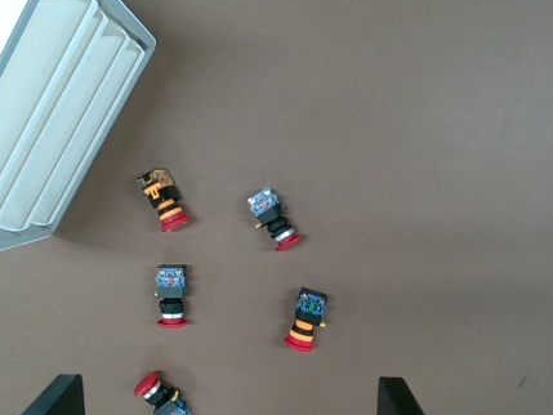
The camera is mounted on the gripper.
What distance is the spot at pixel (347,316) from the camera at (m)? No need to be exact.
0.66 metres
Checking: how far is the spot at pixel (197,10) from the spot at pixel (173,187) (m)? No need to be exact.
0.22 metres
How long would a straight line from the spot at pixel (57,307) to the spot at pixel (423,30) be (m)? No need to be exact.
0.59 metres
